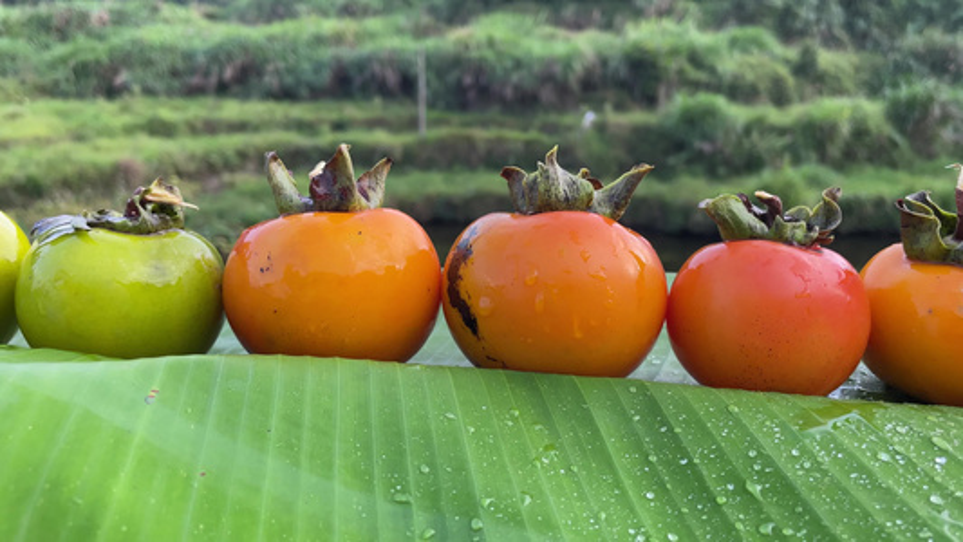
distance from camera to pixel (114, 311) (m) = 0.32
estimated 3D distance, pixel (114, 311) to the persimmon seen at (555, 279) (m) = 0.14
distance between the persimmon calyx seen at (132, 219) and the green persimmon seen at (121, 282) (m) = 0.02
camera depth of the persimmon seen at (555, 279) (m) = 0.30
